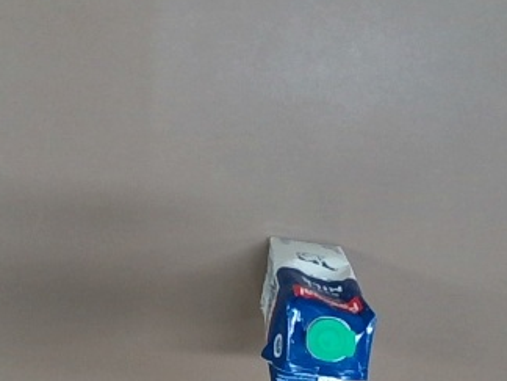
Set the gripper width for the green cap: how wide is it, in cm?

~3.5 cm

From this vantage point, how far off is the milk carton, in cm?

~45.2 cm

